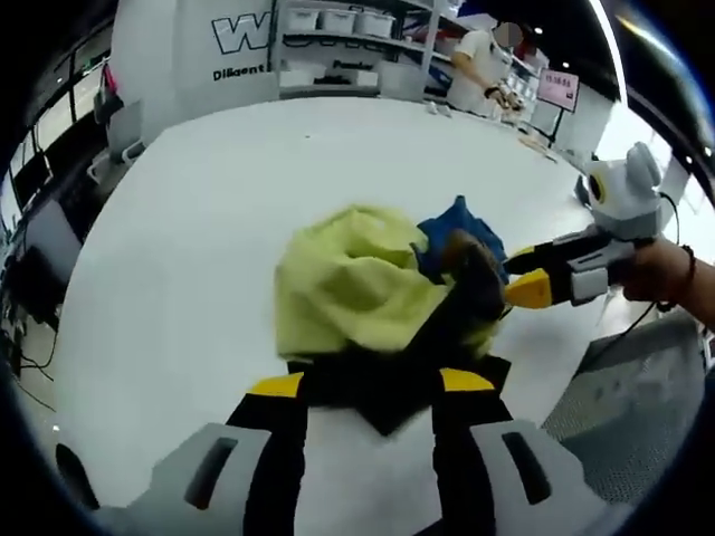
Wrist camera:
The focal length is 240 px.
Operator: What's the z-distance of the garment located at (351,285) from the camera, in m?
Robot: roughly 0.134 m
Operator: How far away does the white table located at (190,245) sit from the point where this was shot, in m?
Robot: roughly 0.210 m
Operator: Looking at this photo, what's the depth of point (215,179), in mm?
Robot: roughly 301 mm
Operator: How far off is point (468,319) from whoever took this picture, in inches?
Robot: roughly 4.7 in
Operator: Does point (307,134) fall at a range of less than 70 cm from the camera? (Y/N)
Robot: Y
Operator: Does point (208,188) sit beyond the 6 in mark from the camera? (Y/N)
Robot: Y
